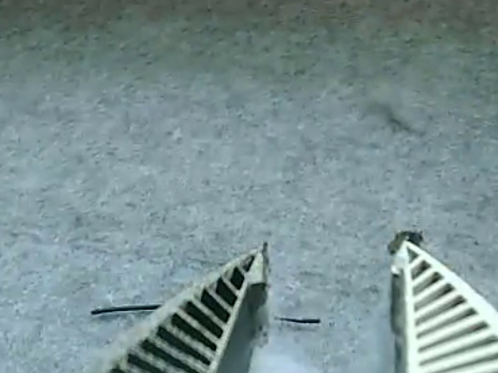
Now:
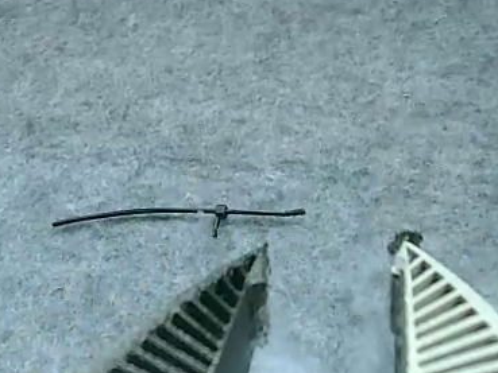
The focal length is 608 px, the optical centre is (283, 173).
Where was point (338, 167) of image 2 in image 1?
[351, 282]
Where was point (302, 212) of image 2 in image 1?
[318, 320]
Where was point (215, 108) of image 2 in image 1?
[245, 219]
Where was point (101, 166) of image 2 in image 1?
[139, 262]
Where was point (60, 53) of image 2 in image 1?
[110, 157]
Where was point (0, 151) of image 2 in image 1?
[49, 240]
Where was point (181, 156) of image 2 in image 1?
[212, 260]
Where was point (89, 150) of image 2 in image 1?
[129, 246]
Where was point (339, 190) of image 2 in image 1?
[351, 303]
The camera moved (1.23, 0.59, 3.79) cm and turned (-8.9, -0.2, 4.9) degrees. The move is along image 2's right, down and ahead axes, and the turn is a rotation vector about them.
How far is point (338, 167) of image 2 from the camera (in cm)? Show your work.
Match in image 1: (351, 282)
Lens distortion: small
With the camera's turn undone = (351, 282) rotated by (8.9, 0.2, -4.9) degrees = (357, 180)
Parallax in x = 357 − 338 = 19 px
Pixels from centre = 357 − 283 = 74 px
Depth = (focal length × move right − pixels from centre × move ahead) ÷ parallax = (608 × 1.23 − 74 × 3.79) ÷ 19 = (747.84 − 280.46) ÷ 19 = 467.38 ÷ 19 = 24.6 cm
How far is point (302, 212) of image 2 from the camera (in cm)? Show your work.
Match in image 1: (318, 320)
Lens distortion: small
With the camera's turn undone = (318, 320) rotated by (8.9, 0.2, -4.9) degrees = (327, 220)
Parallax in x = 327 − 302 = 25 px
Pixels from centre = 327 − 283 = 44 px
Depth = (focal length × move right − pixels from centre × move ahead) ÷ parallax = (608 × 1.23 − 44 × 3.79) ÷ 25 = (747.84 − 166.76) ÷ 25 = 581.08 ÷ 25 = 23.2 cm
